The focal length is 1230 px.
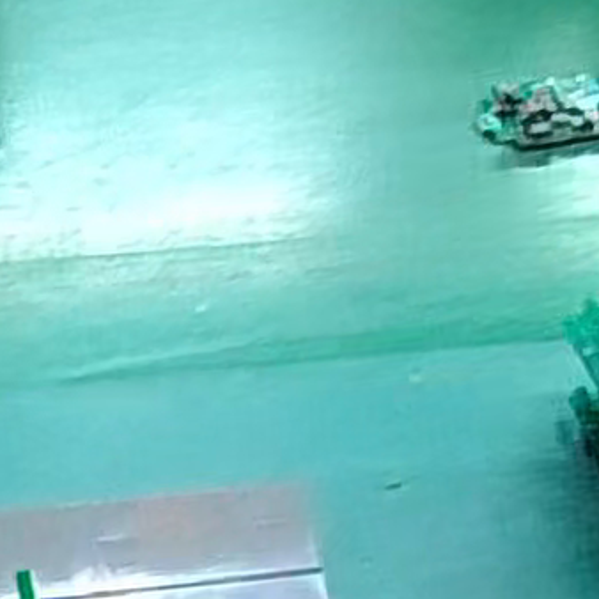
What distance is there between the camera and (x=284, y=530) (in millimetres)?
421

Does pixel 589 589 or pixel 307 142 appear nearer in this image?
pixel 589 589

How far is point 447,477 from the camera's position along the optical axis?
0.455 metres

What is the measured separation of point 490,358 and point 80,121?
0.737 feet

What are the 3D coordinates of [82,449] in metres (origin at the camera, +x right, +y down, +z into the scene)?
(-0.078, 0.054, 0.438)

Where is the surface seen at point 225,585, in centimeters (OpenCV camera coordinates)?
(-2.4, 9.2, 40.2)

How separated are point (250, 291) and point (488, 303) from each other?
0.096 metres

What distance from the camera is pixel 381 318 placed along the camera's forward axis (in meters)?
0.508

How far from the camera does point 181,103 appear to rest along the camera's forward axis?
0.602 meters

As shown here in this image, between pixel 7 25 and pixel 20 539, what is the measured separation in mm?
321

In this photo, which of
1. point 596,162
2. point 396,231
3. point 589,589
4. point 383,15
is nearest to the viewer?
point 589,589

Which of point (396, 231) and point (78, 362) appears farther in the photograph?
point (396, 231)

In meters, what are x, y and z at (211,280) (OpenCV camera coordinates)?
(-0.037, -0.008, 0.512)

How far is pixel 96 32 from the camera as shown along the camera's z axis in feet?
2.075

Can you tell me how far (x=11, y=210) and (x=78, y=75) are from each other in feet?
0.358

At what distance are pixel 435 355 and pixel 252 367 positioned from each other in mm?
72

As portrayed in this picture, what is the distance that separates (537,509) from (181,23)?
33.5cm

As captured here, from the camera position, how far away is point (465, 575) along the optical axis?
43.0cm

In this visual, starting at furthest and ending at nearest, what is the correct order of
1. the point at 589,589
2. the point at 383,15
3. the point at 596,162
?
the point at 383,15 → the point at 596,162 → the point at 589,589

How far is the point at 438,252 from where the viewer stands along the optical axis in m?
0.541

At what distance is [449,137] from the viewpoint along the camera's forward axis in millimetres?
606

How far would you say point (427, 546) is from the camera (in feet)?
1.431
